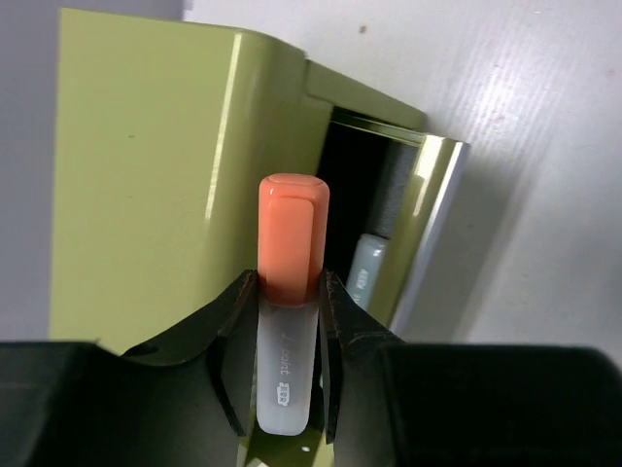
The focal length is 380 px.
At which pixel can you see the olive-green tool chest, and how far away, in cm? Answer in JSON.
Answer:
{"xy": [146, 175], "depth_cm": 17.8}

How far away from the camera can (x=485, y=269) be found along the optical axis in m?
0.29

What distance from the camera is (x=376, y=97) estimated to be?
22.2 centimetres

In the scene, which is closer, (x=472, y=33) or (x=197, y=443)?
(x=197, y=443)

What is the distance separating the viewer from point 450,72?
11.37 inches

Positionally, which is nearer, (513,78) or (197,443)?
(197,443)

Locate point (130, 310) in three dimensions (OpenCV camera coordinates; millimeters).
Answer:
(-92, 39, 202)

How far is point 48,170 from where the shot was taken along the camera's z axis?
1.300ft

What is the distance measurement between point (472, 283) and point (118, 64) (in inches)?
11.01

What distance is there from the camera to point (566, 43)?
248 mm

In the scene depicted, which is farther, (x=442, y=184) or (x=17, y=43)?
(x=17, y=43)

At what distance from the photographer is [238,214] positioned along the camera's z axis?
0.16 m

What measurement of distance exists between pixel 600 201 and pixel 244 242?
0.24m

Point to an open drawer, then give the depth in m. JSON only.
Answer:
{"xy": [433, 225], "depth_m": 0.179}

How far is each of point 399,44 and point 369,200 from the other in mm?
146

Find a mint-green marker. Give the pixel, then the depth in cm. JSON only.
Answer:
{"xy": [363, 276], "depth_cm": 24.2}

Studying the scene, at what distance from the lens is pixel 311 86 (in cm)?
16.7

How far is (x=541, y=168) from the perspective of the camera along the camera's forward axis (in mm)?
265

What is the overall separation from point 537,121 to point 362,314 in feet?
0.80

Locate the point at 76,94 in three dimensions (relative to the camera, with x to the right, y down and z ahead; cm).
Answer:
(-12.1, -7.6, 20.1)

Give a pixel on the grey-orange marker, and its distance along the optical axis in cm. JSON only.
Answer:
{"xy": [289, 320], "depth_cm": 14.3}
